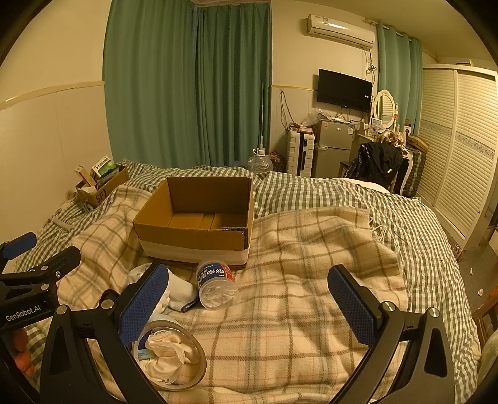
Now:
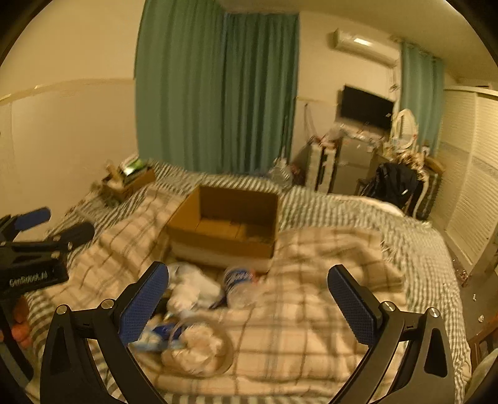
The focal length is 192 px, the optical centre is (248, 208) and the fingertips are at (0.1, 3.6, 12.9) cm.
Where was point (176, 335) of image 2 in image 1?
[142, 342]
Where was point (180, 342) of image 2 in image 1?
[147, 351]
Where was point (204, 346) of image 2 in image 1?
[171, 355]
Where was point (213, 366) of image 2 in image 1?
[187, 376]
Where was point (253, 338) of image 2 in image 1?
[230, 342]
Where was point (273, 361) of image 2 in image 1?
[254, 367]
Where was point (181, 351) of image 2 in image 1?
[150, 361]
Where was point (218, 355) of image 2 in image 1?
[191, 363]
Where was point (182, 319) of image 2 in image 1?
[150, 324]
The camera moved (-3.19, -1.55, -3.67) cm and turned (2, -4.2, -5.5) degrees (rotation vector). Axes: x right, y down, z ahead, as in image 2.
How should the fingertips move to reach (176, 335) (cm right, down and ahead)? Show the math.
Match in image 1: (142, 342)
Lens distortion: too large to triangulate
Depth ≈ 19.9 cm
Right of the camera ≈ -9.6 cm
Down from the camera ≈ 16.7 cm
Offset = (right, down, depth) − fingertips = (-9.6, 16.7, 19.9) − (0.1, 3.6, 12.9) = (-9.7, 13.1, 7.0) cm
Between the fingers? no
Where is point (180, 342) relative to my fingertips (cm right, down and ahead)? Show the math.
Match in image 1: (147, 351)
Lens distortion: too large to triangulate
Depth ≈ 18.9 cm
Right of the camera ≈ -8.8 cm
Down from the camera ≈ 17.2 cm
Offset = (right, down, depth) − fingertips = (-8.8, 17.2, 18.9) − (0.1, 3.6, 12.9) = (-8.9, 13.6, 6.0) cm
Between the fingers? no
